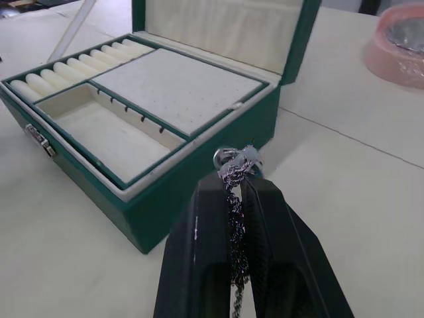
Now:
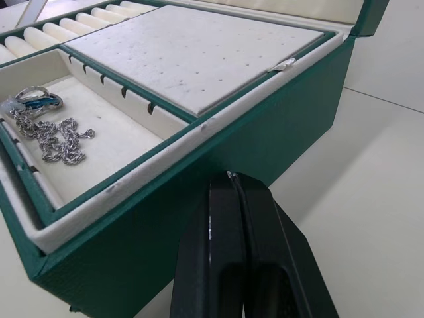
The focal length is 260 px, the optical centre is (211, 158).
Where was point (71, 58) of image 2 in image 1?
[100, 91]
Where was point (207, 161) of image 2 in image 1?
[195, 160]
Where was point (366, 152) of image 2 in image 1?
[289, 153]
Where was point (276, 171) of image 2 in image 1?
hidden
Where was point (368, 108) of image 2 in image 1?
[295, 124]
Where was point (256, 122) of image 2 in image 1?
[220, 139]
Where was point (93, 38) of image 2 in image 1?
[111, 74]
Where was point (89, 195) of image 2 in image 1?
[144, 176]
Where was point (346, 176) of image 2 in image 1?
[275, 168]
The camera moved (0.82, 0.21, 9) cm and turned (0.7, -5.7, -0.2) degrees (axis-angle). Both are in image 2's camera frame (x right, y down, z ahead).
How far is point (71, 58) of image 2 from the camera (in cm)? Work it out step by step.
Same point in image 1: (100, 91)
Lens distortion: small
Without the rotation = (100, 91) rotated by (-0.7, 5.7, 0.2) degrees = (130, 96)
Shift in x = 130 - 71 = 59 px
Pixels from centre = 130 - 211 = -81 px
Depth = (focal length * move right - pixels from centre * move ahead) / shift = (260 * 0.82 - (-81) * 9) / 59 = (213.2 - (-729)) / 59 = 942.2 / 59 = 16.0 cm
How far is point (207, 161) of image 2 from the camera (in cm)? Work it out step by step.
Same point in image 1: (195, 160)
Lens distortion: small
Without the rotation = (195, 160) rotated by (-0.7, 5.7, 0.2) degrees = (221, 163)
Shift in x = 221 - 207 = 14 px
Pixels from centre = 221 - 211 = 10 px
Depth = (focal length * move right - pixels from centre * move ahead) / shift = (260 * 0.82 - 10 * 9) / 14 = (213.2 - 90) / 14 = 123.2 / 14 = 8.8 cm
